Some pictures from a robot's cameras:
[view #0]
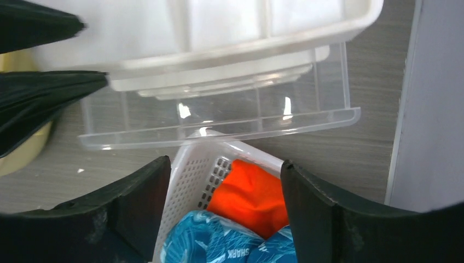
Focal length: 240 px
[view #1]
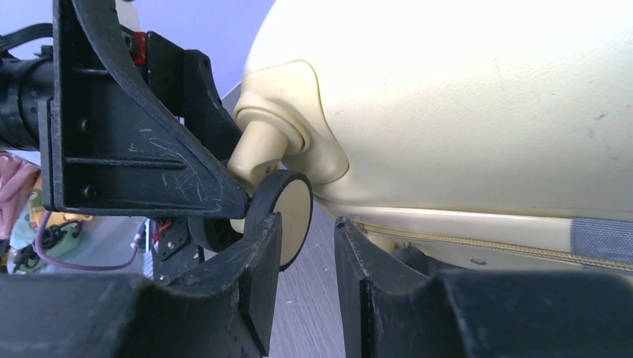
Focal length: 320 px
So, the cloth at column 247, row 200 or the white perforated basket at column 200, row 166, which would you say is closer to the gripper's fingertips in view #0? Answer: the cloth
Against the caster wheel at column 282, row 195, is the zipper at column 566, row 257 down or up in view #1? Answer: down
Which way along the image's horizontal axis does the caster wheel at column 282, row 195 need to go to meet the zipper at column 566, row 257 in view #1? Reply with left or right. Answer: right
